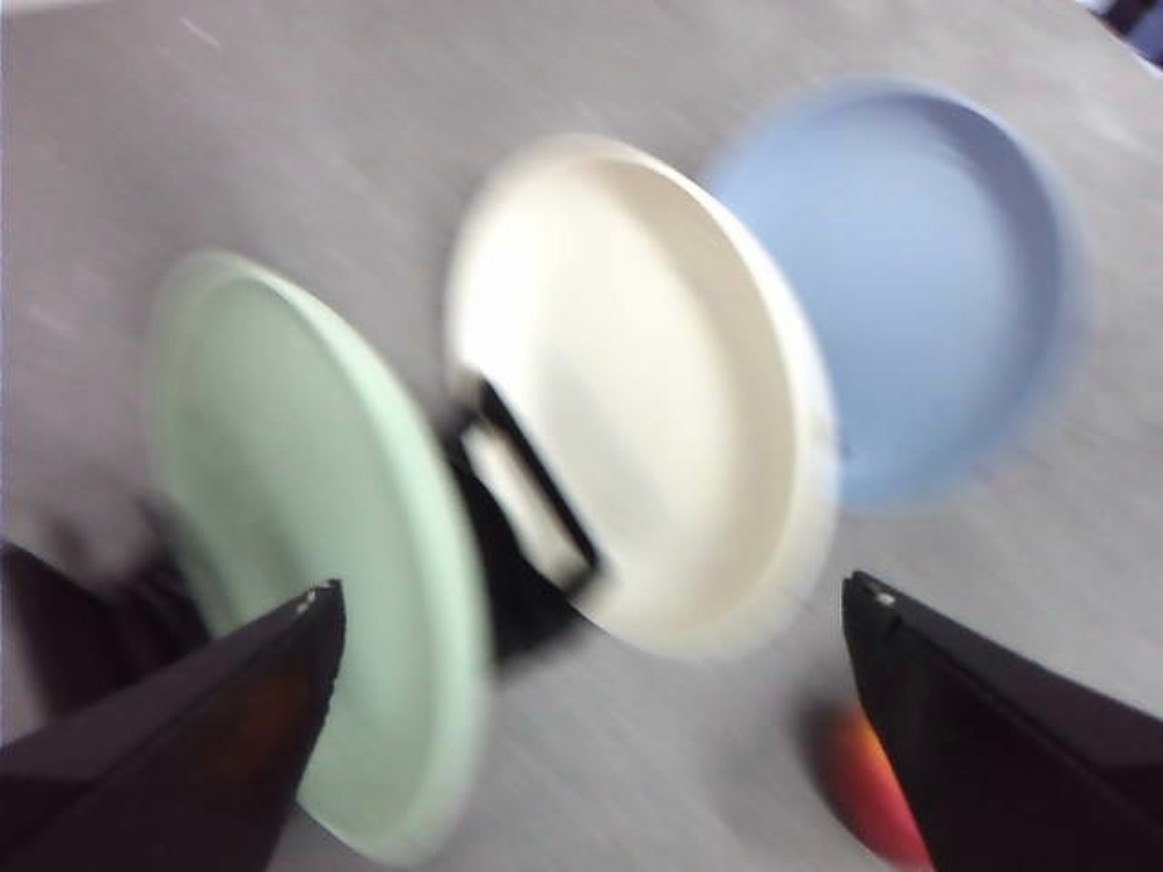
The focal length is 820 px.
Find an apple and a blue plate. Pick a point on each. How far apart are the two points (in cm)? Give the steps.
Apple: pixel (865, 791), depth ≈ 35.7 cm
Blue plate: pixel (918, 231), depth ≈ 39.7 cm
Gap across the image ≈ 25.4 cm
Depth gap = 39.7 - 35.7 = 4.0 cm
Straight-line distance = √(gap across the image² + depth gap²) = √(25.4² + 4.0²) = 25.7 cm
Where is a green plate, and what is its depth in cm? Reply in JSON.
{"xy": [304, 476], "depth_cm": 28.6}
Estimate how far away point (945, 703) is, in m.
0.10
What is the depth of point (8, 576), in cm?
29.3
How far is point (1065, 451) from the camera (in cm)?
52.5
